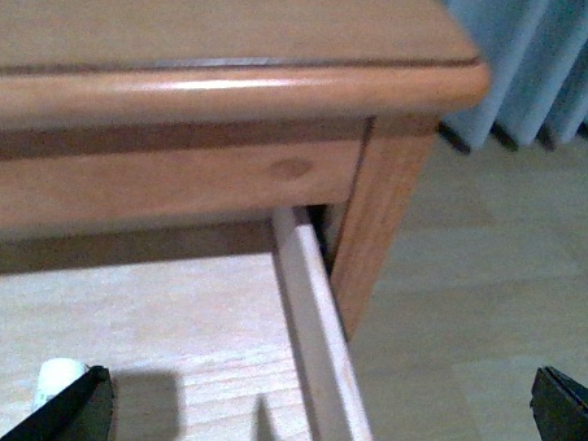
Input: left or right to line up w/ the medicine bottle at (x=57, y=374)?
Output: left
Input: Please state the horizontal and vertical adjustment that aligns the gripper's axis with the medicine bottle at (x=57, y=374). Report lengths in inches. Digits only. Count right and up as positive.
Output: -5.6, -5.5
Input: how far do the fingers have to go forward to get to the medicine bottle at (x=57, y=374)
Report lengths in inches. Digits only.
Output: 6.4
